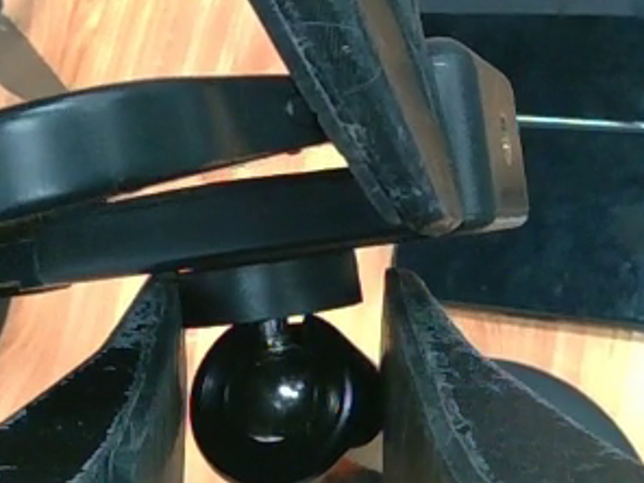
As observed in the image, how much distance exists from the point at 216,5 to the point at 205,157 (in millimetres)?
357

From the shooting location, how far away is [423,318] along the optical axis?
0.386 ft

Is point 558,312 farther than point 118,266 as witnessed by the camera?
Yes

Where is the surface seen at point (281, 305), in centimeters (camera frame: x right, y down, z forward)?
(-0.5, 0.8, 11.8)

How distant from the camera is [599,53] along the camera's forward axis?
0.343 m

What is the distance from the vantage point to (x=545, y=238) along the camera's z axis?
32.7cm

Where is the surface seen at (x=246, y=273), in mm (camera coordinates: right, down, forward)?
(-10, 4, 119)

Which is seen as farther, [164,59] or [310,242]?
[164,59]

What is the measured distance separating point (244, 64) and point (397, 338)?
303 mm

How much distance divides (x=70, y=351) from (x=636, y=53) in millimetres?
248

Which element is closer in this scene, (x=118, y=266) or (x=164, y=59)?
(x=118, y=266)

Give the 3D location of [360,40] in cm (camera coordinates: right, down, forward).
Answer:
(0.4, -2.0, 9.1)

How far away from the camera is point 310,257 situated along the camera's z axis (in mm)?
118

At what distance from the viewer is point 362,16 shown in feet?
0.298

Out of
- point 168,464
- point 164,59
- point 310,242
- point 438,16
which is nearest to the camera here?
point 168,464

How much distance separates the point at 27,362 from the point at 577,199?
22.9cm

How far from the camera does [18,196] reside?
0.231 ft

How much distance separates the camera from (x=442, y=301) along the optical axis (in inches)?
13.16

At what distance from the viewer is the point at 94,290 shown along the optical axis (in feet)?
1.280

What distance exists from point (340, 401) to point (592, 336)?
0.799 feet

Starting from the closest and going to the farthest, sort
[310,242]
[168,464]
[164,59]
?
1. [168,464]
2. [310,242]
3. [164,59]

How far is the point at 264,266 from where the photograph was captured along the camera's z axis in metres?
0.119

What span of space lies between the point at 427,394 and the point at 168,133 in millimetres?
38
